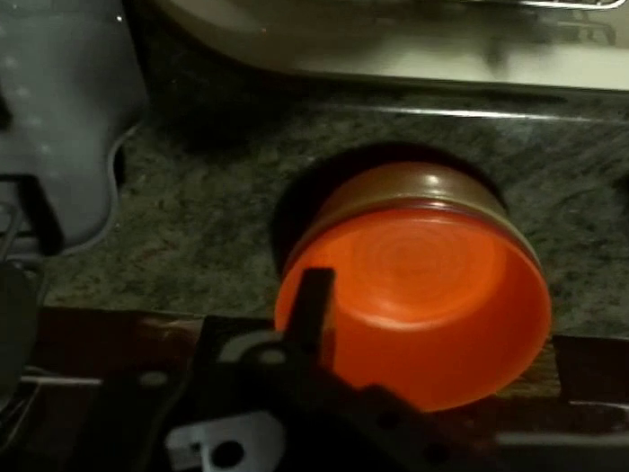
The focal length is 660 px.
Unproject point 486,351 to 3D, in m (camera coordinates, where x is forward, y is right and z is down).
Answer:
(0.322, 0.086, 0.058)

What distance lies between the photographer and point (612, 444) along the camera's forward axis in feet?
0.304

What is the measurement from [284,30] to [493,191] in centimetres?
12.6

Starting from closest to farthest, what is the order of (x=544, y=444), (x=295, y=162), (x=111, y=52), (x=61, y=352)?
1. (x=544, y=444)
2. (x=111, y=52)
3. (x=295, y=162)
4. (x=61, y=352)

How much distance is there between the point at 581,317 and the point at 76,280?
0.923ft

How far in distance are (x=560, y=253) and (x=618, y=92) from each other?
87 mm

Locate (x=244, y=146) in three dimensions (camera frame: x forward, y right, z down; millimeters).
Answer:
(313, -32, -42)

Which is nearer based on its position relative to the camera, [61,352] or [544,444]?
[544,444]

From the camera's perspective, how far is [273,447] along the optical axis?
11.6 centimetres

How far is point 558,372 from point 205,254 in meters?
0.201

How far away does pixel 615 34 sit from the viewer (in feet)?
1.031

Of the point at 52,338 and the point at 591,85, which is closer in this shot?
the point at 591,85

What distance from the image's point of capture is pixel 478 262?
0.322m

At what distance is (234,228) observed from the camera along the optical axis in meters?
0.345

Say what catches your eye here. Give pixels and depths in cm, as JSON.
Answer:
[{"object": "orange-red bowl", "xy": [417, 290], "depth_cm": 34.0}, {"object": "tan-to-peach outer bowl", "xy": [413, 182], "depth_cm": 27.7}]

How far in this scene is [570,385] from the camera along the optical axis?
1.128 ft

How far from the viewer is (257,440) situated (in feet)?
0.380

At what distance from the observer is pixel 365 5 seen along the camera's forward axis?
1.048 feet
